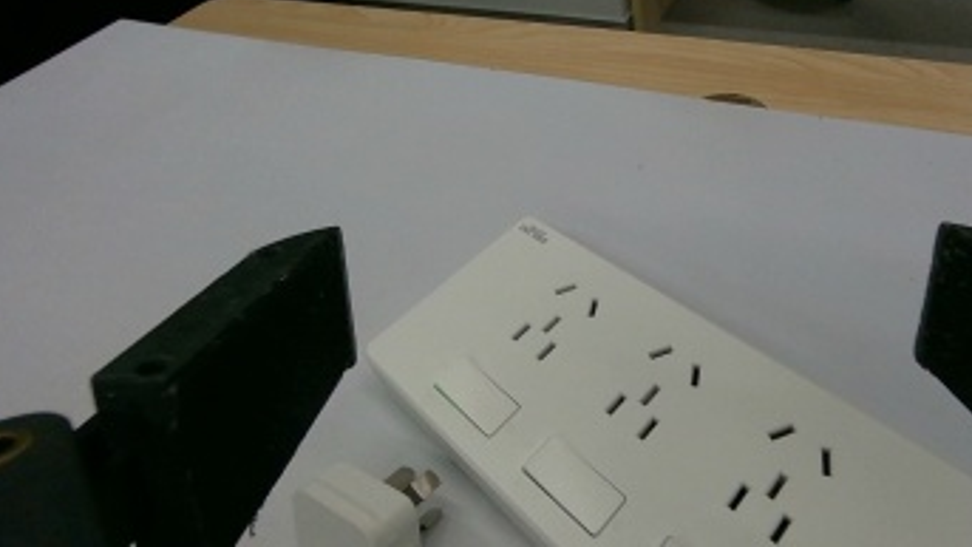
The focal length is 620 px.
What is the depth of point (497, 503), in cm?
18.4
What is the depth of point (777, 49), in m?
0.40
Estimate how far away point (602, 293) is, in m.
0.22
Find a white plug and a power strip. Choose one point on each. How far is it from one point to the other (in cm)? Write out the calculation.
White plug: pixel (352, 511), depth: about 16.5 cm
Power strip: pixel (641, 437), depth: about 18.2 cm
Offset across the image: about 8.1 cm
Depth offset = 18.2 - 16.5 = 1.7 cm
Straight-line distance = sqrt(offset across the image^2 + depth offset^2) = sqrt(8.1^2 + 1.7^2) = 8.3 cm
